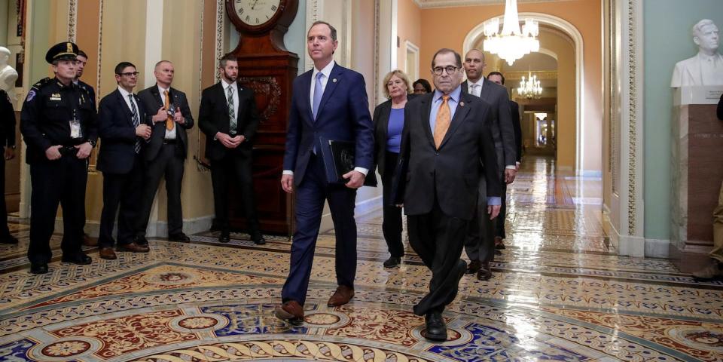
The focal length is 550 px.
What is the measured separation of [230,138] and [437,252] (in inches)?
118

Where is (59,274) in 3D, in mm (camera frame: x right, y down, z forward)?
(-2070, 637, 3797)

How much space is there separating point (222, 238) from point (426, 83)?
239 cm

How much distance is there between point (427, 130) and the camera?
2670mm

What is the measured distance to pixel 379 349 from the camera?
8.06 feet

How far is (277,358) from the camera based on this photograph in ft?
7.63

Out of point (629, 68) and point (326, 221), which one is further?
point (326, 221)

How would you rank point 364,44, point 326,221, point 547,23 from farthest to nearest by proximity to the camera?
point 547,23, point 364,44, point 326,221

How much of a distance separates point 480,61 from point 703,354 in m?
2.31

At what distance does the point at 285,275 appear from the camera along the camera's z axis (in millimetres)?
3885

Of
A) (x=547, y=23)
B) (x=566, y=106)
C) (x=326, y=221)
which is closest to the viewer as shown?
(x=326, y=221)

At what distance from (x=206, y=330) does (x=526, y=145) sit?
35314 mm

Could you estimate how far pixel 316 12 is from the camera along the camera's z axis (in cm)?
570

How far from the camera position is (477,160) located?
105 inches

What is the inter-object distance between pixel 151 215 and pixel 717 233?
15.7 feet

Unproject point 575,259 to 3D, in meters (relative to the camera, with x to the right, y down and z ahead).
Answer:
(1.80, 0.65, 4.66)

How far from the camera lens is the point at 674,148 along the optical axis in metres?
4.63

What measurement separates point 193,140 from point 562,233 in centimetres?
402

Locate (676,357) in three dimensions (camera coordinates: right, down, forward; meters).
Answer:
(1.37, 0.77, 2.42)

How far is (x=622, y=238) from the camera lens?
4.86 meters

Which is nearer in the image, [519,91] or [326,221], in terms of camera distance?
[326,221]

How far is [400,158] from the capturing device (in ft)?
9.05

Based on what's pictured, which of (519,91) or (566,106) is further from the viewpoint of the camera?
(519,91)
